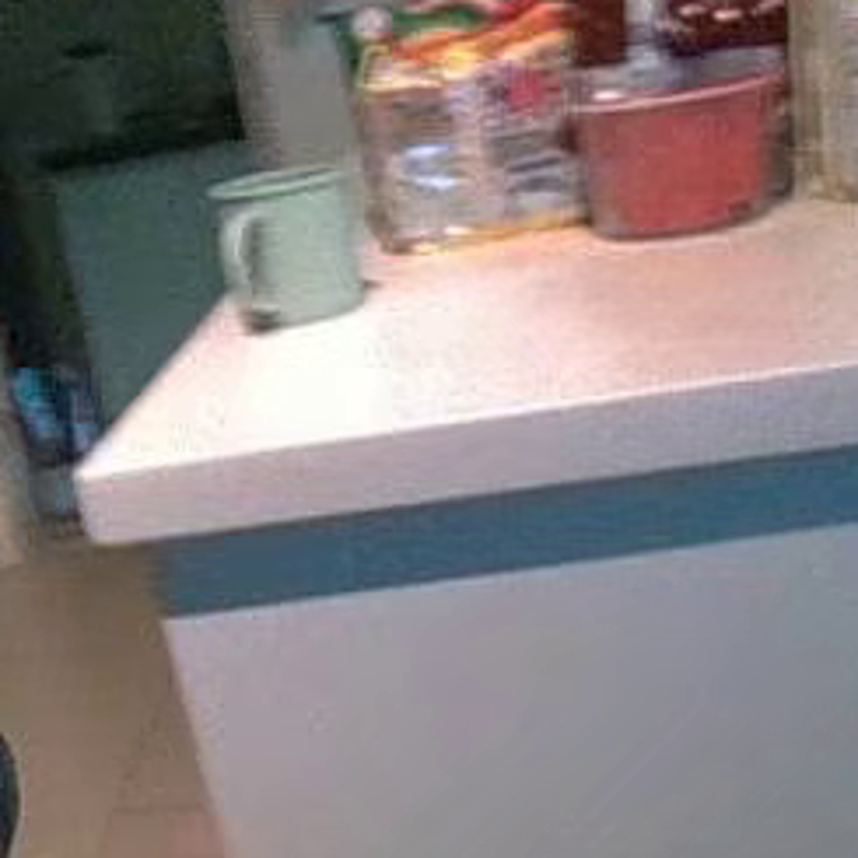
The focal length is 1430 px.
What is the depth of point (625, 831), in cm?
62.7
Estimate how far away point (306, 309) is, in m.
0.768
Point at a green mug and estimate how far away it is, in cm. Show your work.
Position in the image: (285, 218)
Opposite edges: (277, 174), (302, 319)
Size in pixels = √((302 − 277)² + (319 − 174)²) = 147 px
Real size ≈ 7.5 cm
Depth = focal length × real size / size in pixels = 1430 × 7.5 / 147 = 73.0 cm
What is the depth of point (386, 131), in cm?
88.7
